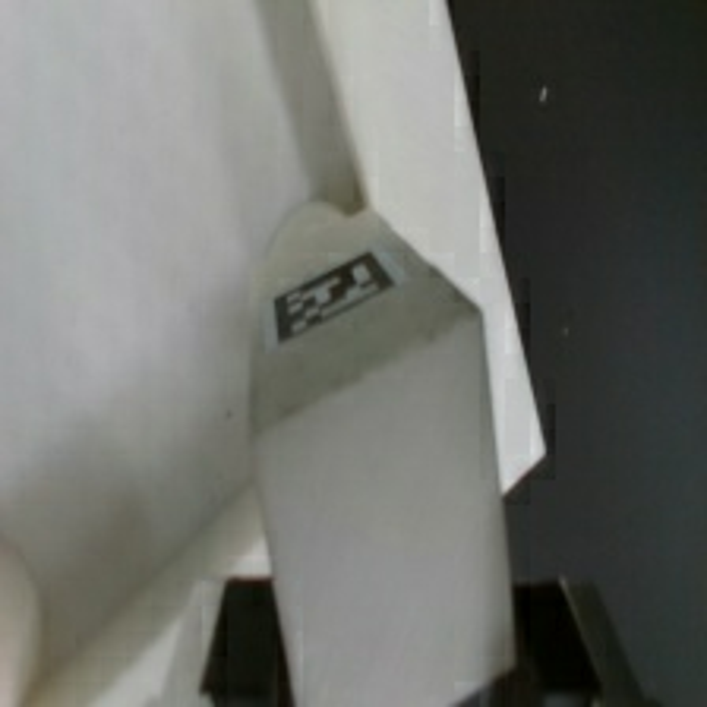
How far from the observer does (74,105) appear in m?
0.14

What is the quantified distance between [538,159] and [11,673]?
17.7 cm

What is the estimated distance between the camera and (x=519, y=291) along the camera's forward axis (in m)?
0.16

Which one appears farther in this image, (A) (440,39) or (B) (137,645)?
(B) (137,645)

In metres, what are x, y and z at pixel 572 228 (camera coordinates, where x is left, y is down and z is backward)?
(-0.068, -0.021, -0.159)

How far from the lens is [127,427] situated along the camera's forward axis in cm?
15.3

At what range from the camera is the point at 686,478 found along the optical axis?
17.9 cm

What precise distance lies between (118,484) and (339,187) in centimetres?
8.6

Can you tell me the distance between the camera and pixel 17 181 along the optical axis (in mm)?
138

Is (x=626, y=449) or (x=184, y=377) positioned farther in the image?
(x=626, y=449)

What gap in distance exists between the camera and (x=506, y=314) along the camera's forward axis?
0.13 meters

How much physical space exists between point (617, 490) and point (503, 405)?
2.72 inches

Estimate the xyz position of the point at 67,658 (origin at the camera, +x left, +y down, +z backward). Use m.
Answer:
(0.094, 0.057, -0.162)

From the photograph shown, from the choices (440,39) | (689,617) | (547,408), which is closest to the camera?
(440,39)

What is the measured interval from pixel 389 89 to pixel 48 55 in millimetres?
92

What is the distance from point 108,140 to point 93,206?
0.46 inches

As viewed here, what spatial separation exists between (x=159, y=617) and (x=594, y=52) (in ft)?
0.52

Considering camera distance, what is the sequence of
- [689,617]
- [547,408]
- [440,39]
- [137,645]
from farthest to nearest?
[689,617] → [547,408] → [137,645] → [440,39]

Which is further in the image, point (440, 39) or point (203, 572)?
point (203, 572)

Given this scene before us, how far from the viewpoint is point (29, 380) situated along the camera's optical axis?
0.15 metres

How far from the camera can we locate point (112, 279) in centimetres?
14.5

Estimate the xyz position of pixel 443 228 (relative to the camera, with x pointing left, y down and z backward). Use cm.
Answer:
(-2.1, -1.7, -12.5)

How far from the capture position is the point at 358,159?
0.12m
